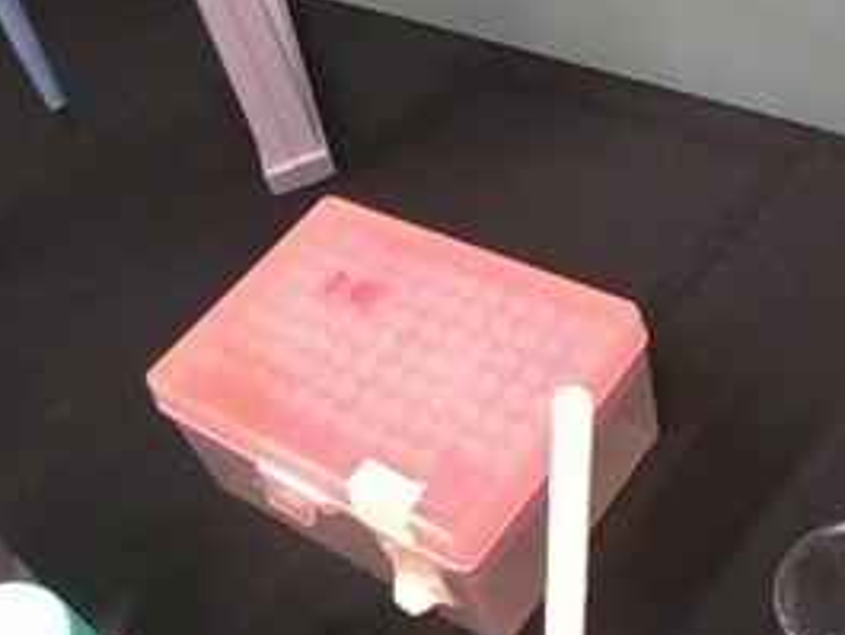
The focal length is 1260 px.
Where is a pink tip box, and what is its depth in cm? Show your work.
Location: (365, 387)
Edges: (314, 536), (502, 259)
Size in pixels = sqrt((502 - 314)^2 + (536 - 259)^2) = 335 px
Real size ≈ 9.1 cm
Depth = focal length * real size / size in pixels = 1260 * 9.1 / 335 = 34.2 cm
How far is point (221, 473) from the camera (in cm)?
37.0
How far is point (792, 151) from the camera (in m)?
0.431
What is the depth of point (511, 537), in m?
0.303
